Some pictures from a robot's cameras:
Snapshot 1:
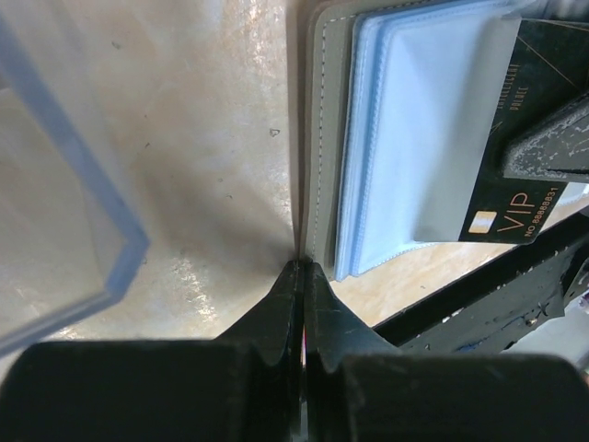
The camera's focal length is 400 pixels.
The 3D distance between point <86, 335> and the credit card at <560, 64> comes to 169 millimeters.
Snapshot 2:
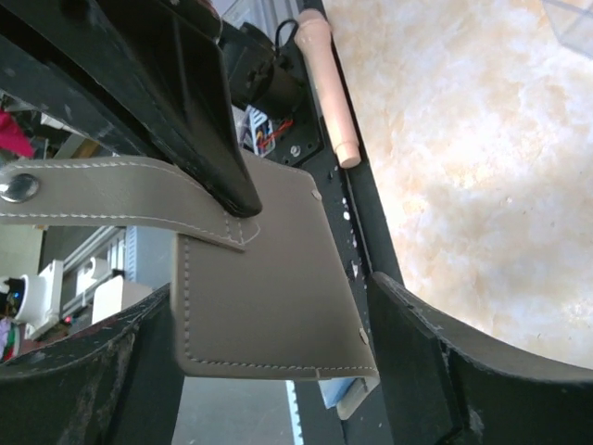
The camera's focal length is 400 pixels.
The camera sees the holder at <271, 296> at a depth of 136 millimeters.
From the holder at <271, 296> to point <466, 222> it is 276 millimeters.
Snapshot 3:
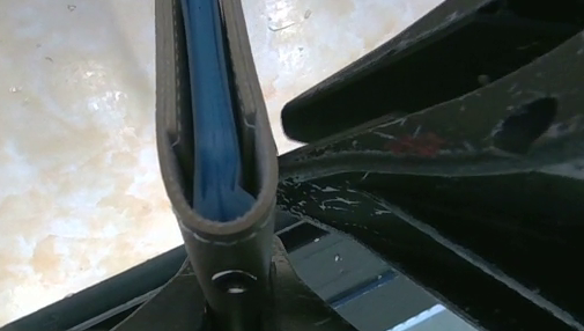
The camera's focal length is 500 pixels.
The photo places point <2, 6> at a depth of 180 millimeters.
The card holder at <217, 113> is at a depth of 79 millimeters.
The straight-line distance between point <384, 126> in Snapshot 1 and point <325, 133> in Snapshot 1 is 18 millimeters.
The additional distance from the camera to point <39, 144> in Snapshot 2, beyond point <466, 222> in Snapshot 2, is 2860 millimeters.
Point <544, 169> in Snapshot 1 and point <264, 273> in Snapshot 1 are 106 millimeters apart.
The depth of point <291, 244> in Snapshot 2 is 157 millimeters.
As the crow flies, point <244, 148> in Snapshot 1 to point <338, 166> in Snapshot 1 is 31 millimeters.
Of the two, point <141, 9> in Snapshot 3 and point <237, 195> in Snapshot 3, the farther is point <141, 9> in Snapshot 3.
